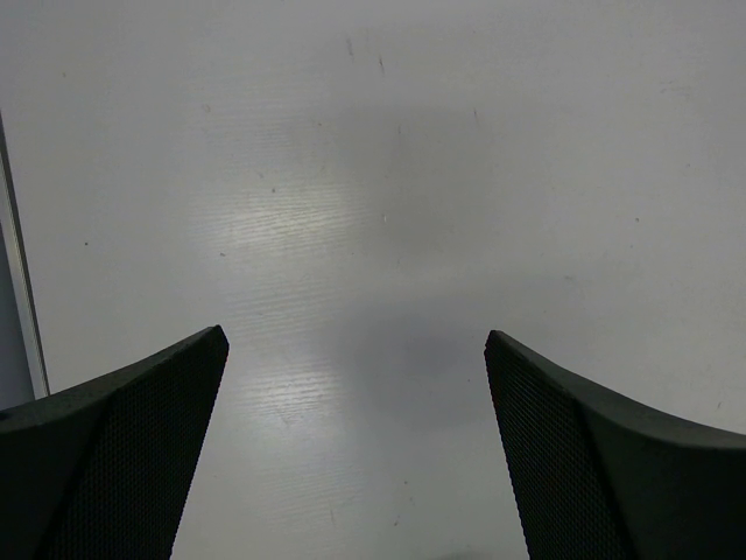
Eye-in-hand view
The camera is 37 centimetres above the tabletop.
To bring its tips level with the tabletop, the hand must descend 22 centimetres.
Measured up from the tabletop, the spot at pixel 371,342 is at 0 centimetres.
